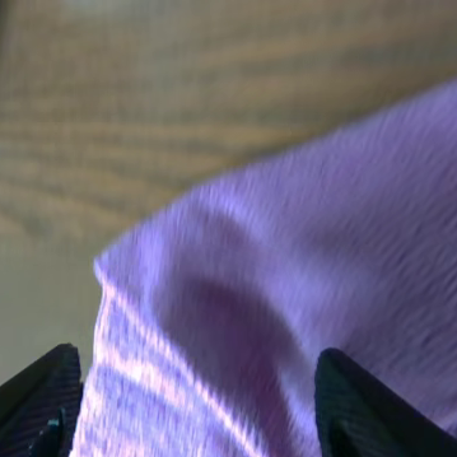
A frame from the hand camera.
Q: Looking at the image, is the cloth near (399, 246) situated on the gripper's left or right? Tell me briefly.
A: For the cloth near (399, 246), it's right.
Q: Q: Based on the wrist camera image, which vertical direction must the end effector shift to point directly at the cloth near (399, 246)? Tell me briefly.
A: Head up to aim at the cloth near (399, 246).
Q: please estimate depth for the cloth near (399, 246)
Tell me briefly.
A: It's roughly 4 inches from the lens.
